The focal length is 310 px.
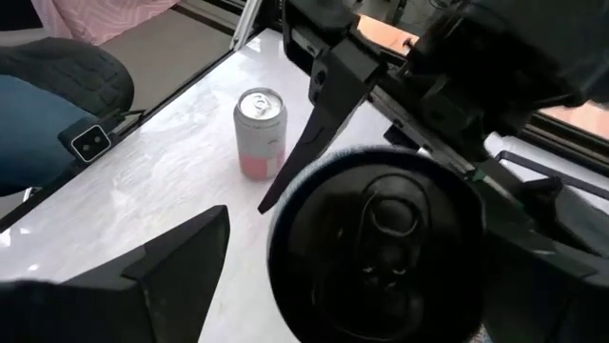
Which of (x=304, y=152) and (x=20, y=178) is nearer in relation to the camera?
(x=304, y=152)

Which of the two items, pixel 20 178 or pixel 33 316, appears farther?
pixel 20 178

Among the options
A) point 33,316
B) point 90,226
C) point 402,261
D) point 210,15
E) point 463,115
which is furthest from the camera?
point 210,15

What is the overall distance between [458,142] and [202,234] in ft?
0.41

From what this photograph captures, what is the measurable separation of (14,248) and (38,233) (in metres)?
0.03

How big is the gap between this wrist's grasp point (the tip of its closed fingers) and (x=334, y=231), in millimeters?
23

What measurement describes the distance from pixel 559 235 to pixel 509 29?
8.9 centimetres

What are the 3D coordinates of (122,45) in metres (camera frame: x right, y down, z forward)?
(-1.110, -0.768, 1.875)

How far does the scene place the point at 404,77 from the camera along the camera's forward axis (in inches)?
6.06

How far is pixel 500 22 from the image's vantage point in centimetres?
10.5

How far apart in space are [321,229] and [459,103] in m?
0.10

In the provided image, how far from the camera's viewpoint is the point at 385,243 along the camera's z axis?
0.277 ft

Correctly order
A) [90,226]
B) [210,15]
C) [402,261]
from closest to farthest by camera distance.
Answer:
[402,261] < [90,226] < [210,15]

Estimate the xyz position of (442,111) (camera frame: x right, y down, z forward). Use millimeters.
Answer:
(63, -28, 143)

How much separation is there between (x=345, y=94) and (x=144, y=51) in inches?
81.78

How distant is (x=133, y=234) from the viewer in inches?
15.37

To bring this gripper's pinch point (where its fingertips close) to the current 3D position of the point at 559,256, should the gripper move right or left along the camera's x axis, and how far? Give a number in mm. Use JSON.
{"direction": "right", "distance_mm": 48}

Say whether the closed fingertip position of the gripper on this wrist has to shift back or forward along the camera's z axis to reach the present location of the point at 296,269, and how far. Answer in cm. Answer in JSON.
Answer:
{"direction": "back", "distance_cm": 2.4}

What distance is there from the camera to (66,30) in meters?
2.09

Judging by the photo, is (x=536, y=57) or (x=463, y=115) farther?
(x=463, y=115)

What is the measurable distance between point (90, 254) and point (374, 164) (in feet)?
1.34

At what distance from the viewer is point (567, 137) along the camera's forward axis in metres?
0.56

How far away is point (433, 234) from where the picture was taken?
90mm

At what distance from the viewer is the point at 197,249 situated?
0.08 m

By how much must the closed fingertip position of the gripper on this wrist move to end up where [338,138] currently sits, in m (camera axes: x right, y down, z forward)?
(0.045, -0.073, 0.406)

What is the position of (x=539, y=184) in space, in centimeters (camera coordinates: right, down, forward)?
(11.0, 0.6, 14.5)

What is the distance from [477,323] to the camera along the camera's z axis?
0.09 meters
